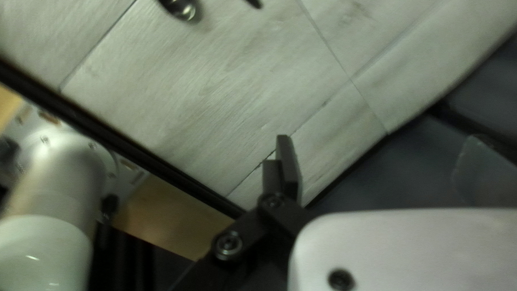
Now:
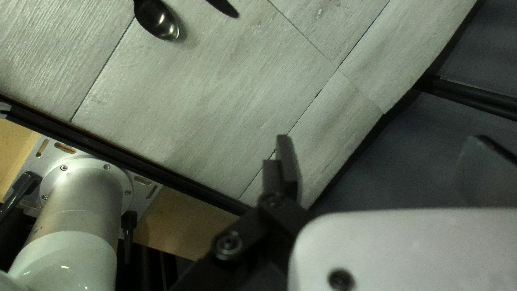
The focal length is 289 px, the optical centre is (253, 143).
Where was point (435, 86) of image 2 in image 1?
[443, 113]
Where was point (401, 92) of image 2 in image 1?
[409, 114]
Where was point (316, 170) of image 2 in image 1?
[310, 178]
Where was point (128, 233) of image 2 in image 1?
[106, 217]
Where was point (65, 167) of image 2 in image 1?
[46, 139]
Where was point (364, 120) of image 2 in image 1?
[367, 136]
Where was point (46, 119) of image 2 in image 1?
[31, 84]
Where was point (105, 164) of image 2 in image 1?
[91, 142]
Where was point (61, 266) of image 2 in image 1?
[29, 256]
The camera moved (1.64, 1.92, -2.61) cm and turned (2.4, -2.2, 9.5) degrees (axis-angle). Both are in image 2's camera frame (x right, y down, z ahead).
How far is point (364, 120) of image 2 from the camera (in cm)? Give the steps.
In image 1: (367, 136)
Lens distortion: small
Corrected for the turn = (367, 136) rotated by (-2.4, 2.2, -9.5) degrees = (378, 128)
Shift in x = 378 - 364 = 14 px
Pixels from centre = 378 - 253 = 125 px
Depth = (focal length * move right - pixels from centre * move ahead) / shift = (289 * 1.64 - 125 * (-2.61)) / 14 = (473.96 - (-326.25)) / 14 = 800.21 / 14 = 57.2 cm
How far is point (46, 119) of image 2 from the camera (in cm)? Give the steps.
In image 1: (31, 84)
Lens distortion: small
Corrected for the turn = (31, 84) rotated by (-2.4, 2.2, -9.5) degrees = (44, 133)
Shift in y = 133 - 119 = 14 px
Pixels from centre = 133 - 143 = -10 px
Depth = (focal length * move down - pixels from centre * move ahead) / shift = (289 * 1.92 - (-10) * (-2.61)) / 14 = (554.88 - 26.1) / 14 = 528.78 / 14 = 37.8 cm
